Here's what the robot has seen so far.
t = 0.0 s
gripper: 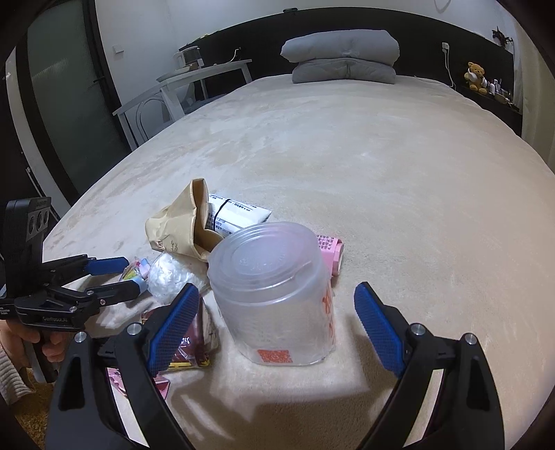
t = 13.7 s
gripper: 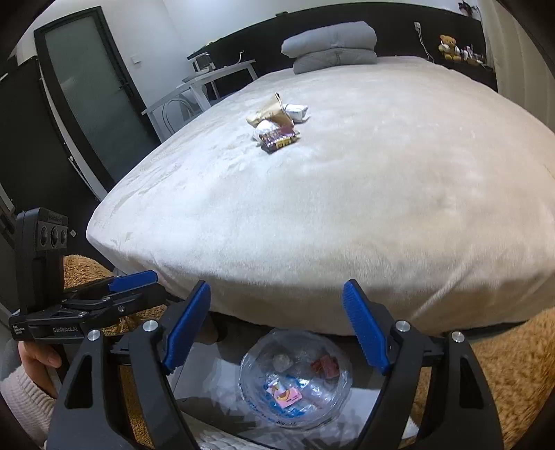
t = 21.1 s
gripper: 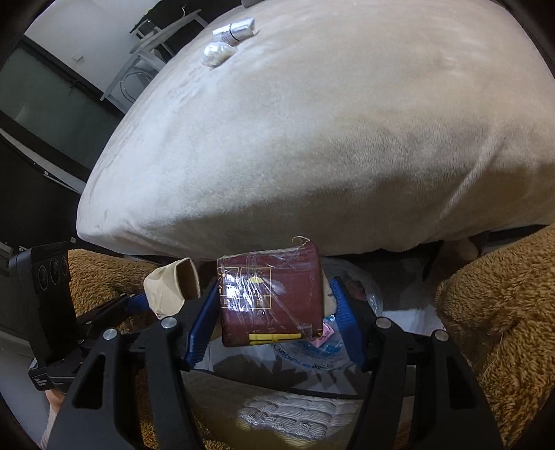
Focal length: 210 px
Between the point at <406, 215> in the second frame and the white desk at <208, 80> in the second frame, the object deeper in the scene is the white desk at <208, 80> in the second frame.
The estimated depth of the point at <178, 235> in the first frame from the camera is 15.7 cm.
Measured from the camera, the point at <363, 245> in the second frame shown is 18.4 cm away.
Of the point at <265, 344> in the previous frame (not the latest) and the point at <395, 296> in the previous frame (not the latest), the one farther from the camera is the point at <265, 344> in the previous frame (not the latest).
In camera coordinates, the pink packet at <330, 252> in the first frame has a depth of 14.3 cm.
